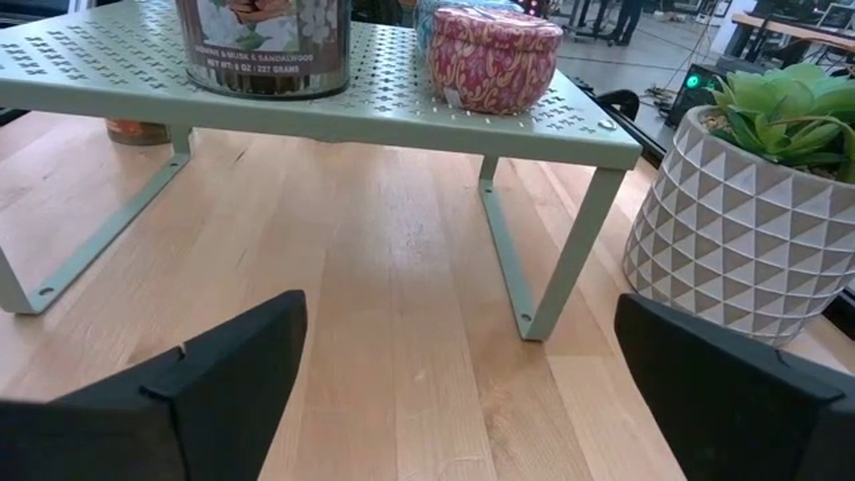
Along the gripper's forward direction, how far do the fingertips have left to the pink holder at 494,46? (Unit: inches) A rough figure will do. 4 inches.
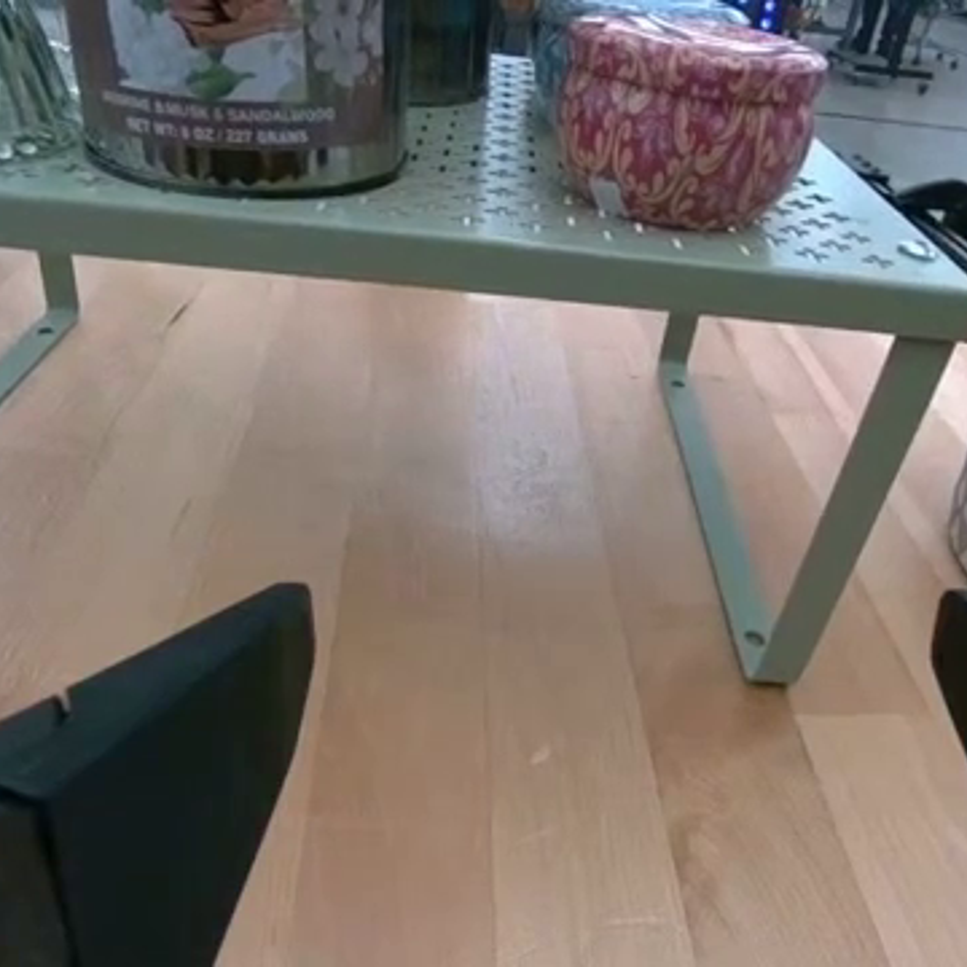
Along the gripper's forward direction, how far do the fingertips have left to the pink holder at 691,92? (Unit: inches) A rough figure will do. 4 inches.
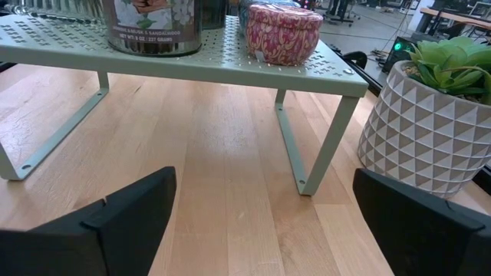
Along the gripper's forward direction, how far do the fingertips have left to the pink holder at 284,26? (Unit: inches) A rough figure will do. 4 inches.
